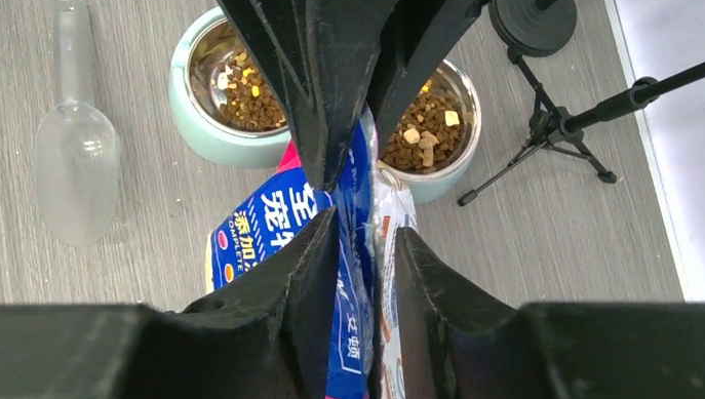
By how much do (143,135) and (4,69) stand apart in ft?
0.432

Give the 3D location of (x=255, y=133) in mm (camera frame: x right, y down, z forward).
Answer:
(-84, -57, 385)

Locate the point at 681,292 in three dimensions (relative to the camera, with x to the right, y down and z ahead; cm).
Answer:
(38.9, 11.0, 50.9)

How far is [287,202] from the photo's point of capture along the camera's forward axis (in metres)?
0.210

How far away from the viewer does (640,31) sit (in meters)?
0.528

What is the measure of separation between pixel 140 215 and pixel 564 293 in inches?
17.37

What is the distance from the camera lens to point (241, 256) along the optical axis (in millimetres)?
248

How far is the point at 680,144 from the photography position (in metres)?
0.505

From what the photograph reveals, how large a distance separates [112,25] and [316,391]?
0.431m

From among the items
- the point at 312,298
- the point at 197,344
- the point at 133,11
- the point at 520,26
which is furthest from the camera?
the point at 520,26

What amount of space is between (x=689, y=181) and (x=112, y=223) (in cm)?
61.9

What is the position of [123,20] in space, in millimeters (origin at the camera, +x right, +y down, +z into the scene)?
(-221, -173, 427)

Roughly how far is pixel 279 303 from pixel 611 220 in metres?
0.524

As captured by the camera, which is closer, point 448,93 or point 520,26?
point 448,93

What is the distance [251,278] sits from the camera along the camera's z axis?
98 mm

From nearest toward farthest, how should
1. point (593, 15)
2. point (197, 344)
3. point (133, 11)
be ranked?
point (197, 344), point (133, 11), point (593, 15)

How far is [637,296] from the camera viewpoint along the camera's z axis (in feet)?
1.632

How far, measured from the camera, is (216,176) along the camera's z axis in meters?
0.427

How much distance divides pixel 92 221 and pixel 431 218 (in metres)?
0.319

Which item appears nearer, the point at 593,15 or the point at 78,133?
the point at 78,133

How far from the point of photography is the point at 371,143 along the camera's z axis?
12.9 cm

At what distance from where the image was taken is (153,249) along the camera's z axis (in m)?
0.410
